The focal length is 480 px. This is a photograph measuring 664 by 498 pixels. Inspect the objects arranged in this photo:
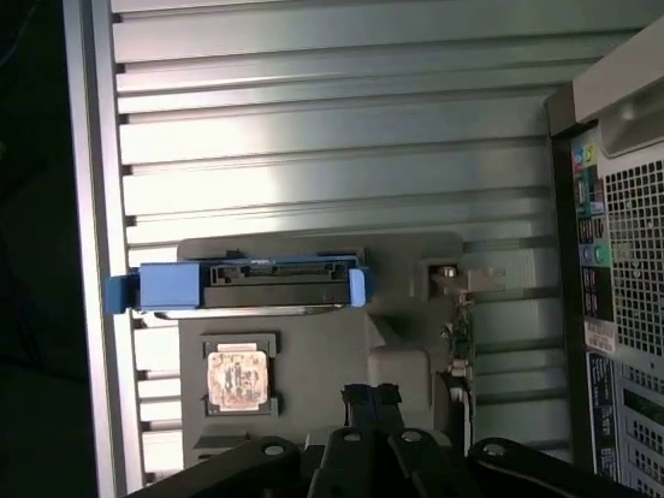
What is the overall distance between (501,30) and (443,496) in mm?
366

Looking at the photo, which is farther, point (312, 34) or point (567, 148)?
point (312, 34)

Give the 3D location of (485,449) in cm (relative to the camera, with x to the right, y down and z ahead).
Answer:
(3.3, 4.3, 10.0)

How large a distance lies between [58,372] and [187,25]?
103.9 centimetres

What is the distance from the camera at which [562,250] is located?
34.3 centimetres

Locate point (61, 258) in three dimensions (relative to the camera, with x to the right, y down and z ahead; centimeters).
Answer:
(-65.7, 2.2, 116.0)

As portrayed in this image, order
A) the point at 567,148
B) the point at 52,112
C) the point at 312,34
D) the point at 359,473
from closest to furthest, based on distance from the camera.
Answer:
the point at 359,473, the point at 567,148, the point at 312,34, the point at 52,112

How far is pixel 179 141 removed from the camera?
365mm

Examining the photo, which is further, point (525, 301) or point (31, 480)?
point (31, 480)

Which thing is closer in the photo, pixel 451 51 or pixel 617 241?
pixel 617 241

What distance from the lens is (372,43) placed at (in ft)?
1.19

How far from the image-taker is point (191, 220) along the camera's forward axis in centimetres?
36.5

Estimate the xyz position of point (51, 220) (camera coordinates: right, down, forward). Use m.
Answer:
(-0.686, -0.070, 1.163)

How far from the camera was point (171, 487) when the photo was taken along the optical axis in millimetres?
86

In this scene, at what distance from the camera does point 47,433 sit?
3.852 feet

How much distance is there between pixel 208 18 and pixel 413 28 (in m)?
0.16

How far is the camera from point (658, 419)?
295 millimetres

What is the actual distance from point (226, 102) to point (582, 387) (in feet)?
1.12

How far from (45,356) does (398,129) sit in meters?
1.15

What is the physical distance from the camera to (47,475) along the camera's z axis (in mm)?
1182

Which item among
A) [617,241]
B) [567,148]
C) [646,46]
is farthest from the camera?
[567,148]

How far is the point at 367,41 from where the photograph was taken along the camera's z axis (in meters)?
0.36

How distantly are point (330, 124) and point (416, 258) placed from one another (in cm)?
12.1
